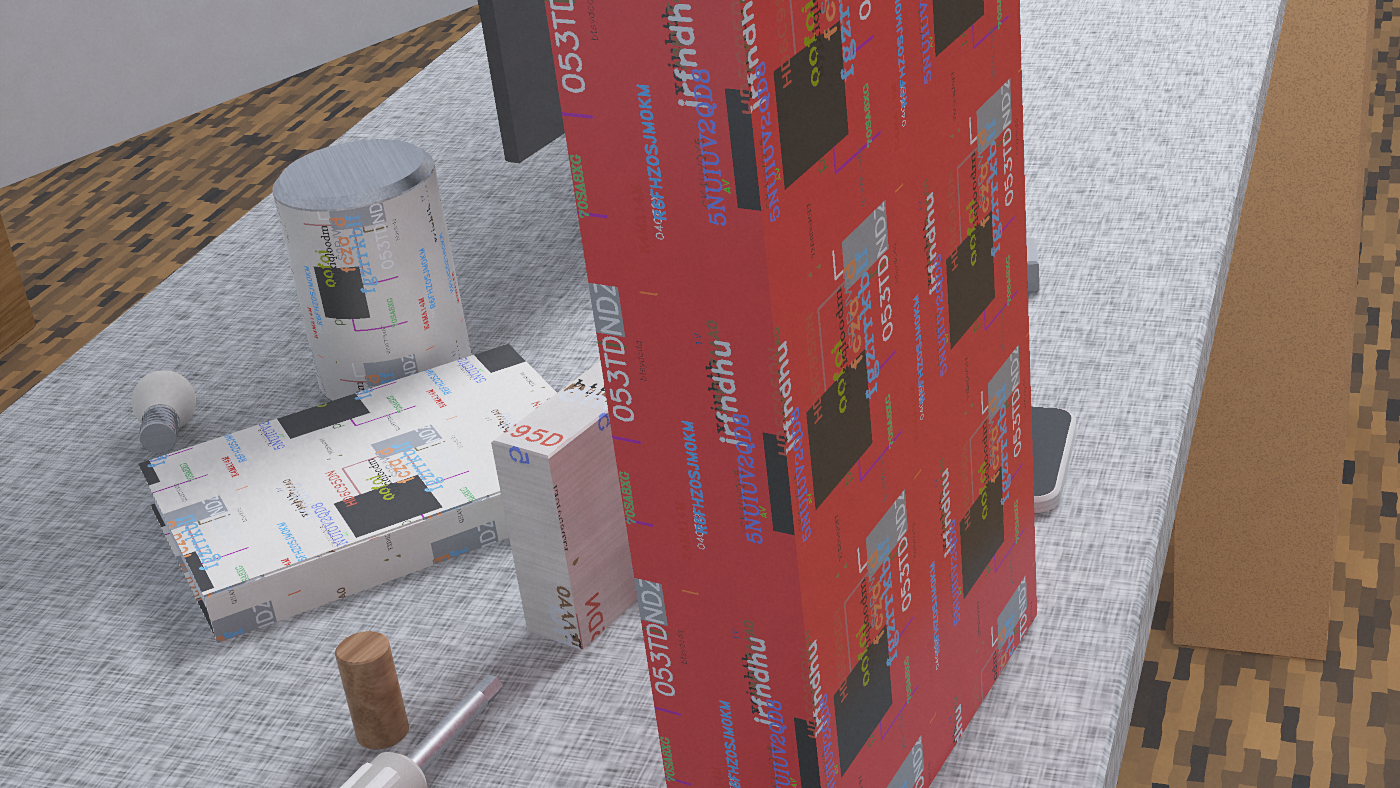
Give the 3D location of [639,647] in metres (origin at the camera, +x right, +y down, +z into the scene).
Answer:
(-0.023, 0.095, 0.706)

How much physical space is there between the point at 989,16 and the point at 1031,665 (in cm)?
23.8

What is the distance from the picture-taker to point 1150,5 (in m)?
1.257

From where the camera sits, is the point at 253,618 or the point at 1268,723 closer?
the point at 253,618

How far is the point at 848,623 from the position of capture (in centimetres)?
54.0

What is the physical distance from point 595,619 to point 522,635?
31mm

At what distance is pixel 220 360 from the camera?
3.124 feet

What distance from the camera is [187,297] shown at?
1023 mm

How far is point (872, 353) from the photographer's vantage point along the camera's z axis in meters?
0.524

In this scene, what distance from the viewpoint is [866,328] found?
51.8cm

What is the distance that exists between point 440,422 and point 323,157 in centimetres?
14.5

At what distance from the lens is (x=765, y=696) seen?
534 millimetres

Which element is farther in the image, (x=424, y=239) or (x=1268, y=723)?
(x=1268, y=723)

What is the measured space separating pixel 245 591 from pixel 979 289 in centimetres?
32.0

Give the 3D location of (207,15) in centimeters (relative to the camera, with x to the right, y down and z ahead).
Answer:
(-104.0, -79.9, 399.6)

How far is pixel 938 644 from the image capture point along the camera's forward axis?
60.8 cm

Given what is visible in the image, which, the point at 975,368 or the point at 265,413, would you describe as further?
the point at 265,413
